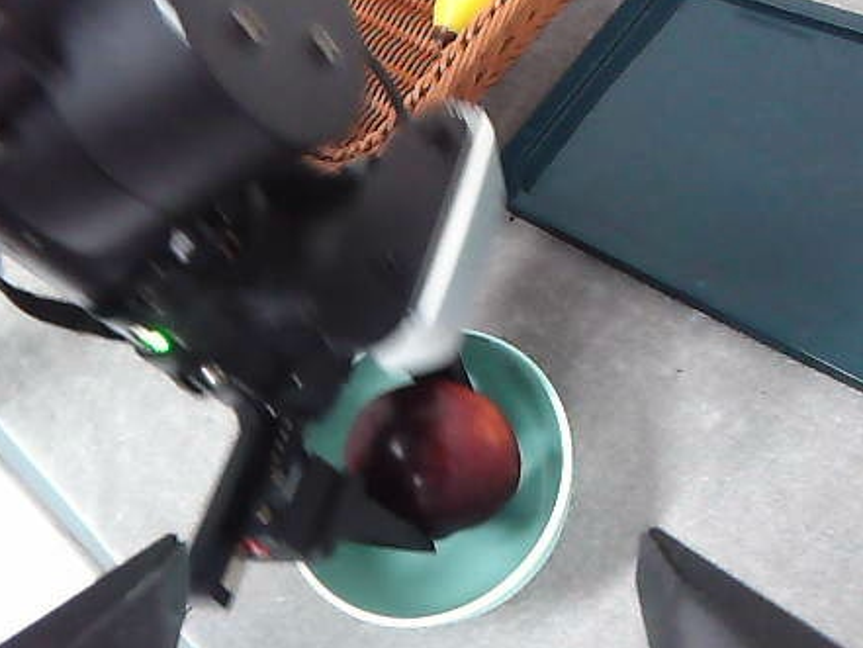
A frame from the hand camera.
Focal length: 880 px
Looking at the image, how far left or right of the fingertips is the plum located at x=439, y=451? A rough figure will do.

Best guess: 9 millimetres to the right.

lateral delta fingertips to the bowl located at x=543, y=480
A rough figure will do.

Around 50 millimetres to the right.

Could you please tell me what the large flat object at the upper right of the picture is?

It is a dark blue-green tray.

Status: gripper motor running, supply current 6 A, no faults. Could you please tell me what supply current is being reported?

The reported supply current is 6 A.

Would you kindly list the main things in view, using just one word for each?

Robot, fruit, bowl, basket, tray

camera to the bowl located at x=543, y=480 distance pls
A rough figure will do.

Maybe 338 millimetres.

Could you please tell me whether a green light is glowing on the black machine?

Yes, a green light is glowing on it.

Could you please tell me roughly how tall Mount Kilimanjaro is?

About 5,895 metres

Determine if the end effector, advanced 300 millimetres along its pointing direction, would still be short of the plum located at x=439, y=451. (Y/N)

N

